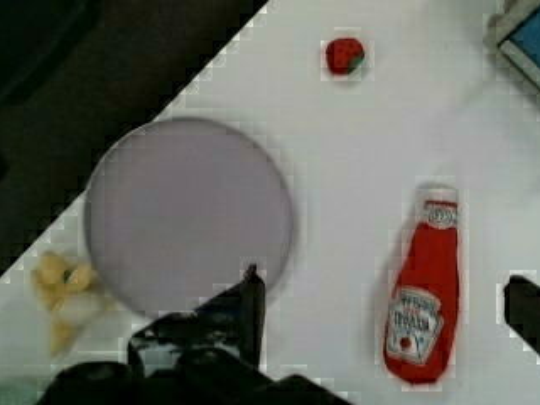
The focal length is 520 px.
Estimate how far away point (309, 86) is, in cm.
54.1
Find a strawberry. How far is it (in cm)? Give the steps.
Location: (343, 51)
Opposite edges: (326, 55), (363, 55)
Size in the image = 363 − 326 = 37 px
True size ≈ 3.8 cm
Depth = focal length × true size / size in the image = 520 × 3.8 / 37 = 53.4 cm
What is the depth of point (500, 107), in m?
0.559
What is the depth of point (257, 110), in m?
0.536
